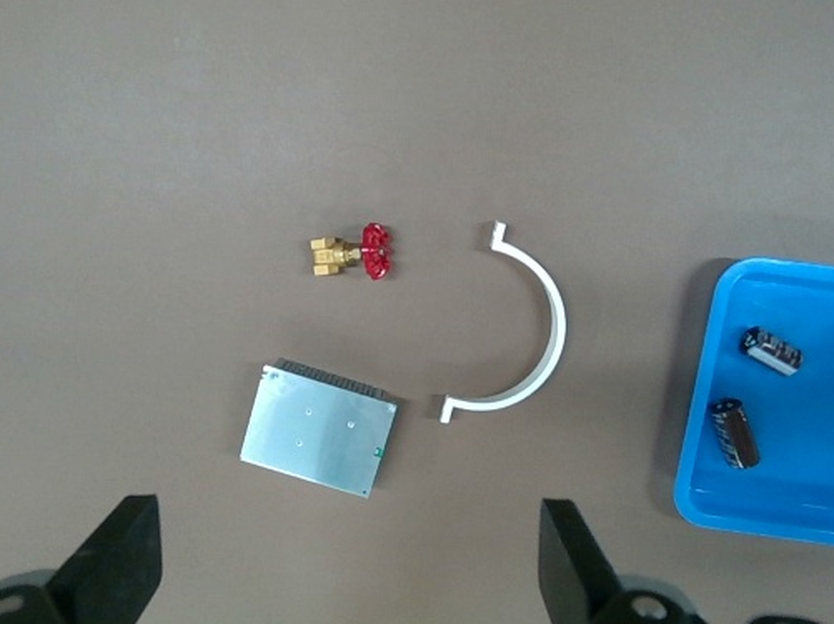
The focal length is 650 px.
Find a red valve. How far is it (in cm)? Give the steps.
Pixel: (375, 248)
Opposite edges: (375, 223), (375, 278)
Size in the image = 278 - 223 = 55 px
True size ≈ 5.0 cm
Distance = focal length * true size / size in the image = 650 * 5.0 / 55 = 59.1 cm
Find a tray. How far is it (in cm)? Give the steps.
Pixel: (826, 420)
Opposite edges: (793, 537), (829, 267)
Size in the image = sqrt((829 - 793)^2 + (537 - 267)^2) = 272 px
True size ≈ 26.3 cm
Distance = focal length * true size / size in the image = 650 * 26.3 / 272 = 62.8 cm
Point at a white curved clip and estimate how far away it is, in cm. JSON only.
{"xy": [520, 391], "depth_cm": 61.2}
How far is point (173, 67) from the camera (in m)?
0.61
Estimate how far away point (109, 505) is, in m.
0.67
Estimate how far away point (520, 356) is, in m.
0.63
